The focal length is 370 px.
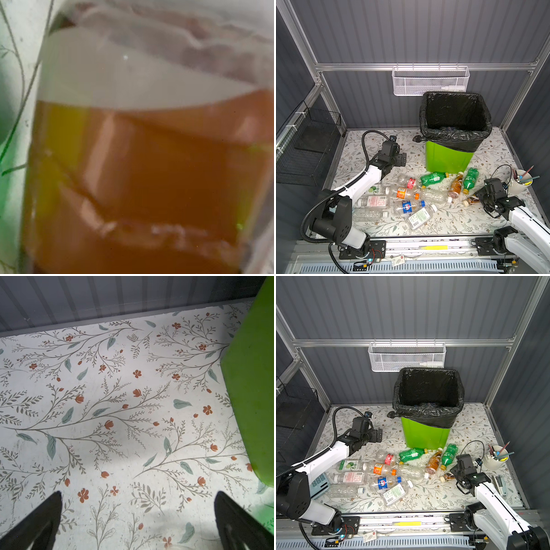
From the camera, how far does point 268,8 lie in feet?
0.333

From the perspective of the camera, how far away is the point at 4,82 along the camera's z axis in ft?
0.475

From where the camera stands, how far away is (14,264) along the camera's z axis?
162 mm

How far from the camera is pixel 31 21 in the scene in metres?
0.134
